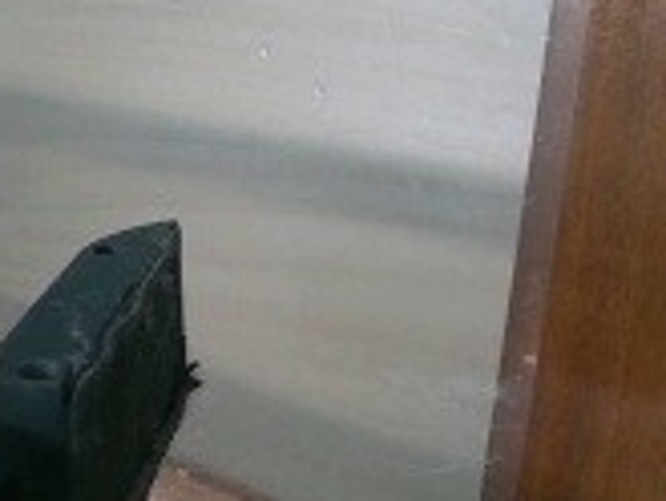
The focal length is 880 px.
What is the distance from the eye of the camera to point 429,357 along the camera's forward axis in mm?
187

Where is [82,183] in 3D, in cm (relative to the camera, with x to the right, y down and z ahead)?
(-7.2, -1.9, 25.5)

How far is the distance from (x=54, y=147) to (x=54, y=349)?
20.8 centimetres

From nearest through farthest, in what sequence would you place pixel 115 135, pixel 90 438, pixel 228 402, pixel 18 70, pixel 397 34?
pixel 90 438 → pixel 228 402 → pixel 397 34 → pixel 115 135 → pixel 18 70

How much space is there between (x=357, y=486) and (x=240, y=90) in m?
0.116

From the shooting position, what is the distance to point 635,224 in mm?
75

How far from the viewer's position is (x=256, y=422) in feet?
0.651

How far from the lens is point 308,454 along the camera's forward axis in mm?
190

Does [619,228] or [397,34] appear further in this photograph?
[397,34]

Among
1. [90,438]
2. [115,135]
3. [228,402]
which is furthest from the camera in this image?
[115,135]

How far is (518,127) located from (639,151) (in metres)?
0.130

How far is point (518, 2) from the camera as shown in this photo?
21.7cm

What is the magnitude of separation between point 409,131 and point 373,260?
0.114 ft

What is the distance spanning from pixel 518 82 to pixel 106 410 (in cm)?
15.7

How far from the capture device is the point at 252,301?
0.213m

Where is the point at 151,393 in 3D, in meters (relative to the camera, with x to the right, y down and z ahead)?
(-0.017, 0.014, 0.085)

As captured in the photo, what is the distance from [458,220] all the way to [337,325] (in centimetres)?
3.6

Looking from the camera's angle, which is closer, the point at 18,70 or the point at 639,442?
the point at 639,442

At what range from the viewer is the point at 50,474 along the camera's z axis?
6.8 cm

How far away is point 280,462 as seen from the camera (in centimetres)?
19.2

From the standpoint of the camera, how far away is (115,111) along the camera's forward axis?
26.3cm

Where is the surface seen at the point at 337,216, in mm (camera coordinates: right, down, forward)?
(1, -8, 213)

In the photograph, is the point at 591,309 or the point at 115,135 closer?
the point at 591,309
